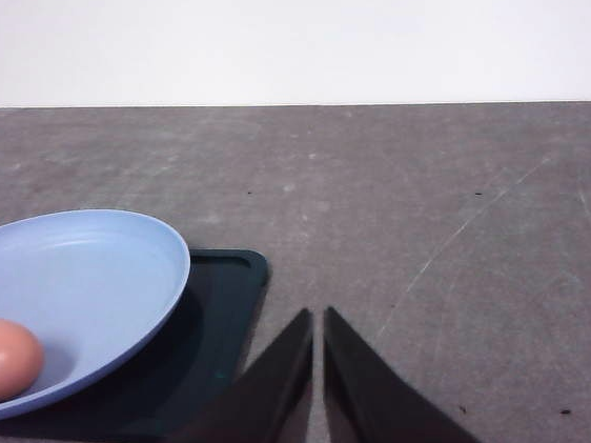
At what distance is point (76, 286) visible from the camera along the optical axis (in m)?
0.35

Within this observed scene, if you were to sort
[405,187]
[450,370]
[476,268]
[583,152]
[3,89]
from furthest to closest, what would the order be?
1. [3,89]
2. [583,152]
3. [405,187]
4. [476,268]
5. [450,370]

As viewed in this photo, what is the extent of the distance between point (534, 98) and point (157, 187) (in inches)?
21.30

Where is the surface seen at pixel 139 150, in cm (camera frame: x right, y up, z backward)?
(-19.3, 8.8, -59.8)

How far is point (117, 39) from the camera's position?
71.2 cm

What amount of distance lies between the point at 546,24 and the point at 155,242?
0.59m

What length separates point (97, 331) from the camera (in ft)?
1.03

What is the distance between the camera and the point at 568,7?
612 mm

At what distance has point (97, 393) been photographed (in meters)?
0.28

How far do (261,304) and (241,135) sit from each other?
0.34 meters

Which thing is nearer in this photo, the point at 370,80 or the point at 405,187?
the point at 405,187

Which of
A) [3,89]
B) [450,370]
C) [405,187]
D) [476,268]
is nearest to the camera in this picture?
[450,370]

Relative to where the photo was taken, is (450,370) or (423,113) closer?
(450,370)

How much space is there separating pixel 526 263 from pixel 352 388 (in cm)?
32.2

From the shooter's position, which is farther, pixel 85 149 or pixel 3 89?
pixel 3 89

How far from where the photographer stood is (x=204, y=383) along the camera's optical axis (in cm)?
27.7

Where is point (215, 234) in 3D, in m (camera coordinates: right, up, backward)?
(-0.070, -0.011, -0.420)

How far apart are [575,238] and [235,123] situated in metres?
0.45

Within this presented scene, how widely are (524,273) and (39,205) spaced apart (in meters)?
0.45

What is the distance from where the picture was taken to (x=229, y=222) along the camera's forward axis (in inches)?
17.19

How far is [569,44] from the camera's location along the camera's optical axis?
24.98 inches

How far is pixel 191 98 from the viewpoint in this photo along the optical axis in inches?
29.24

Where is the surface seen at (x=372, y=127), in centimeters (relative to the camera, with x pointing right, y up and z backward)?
(10.3, 12.5, -62.6)
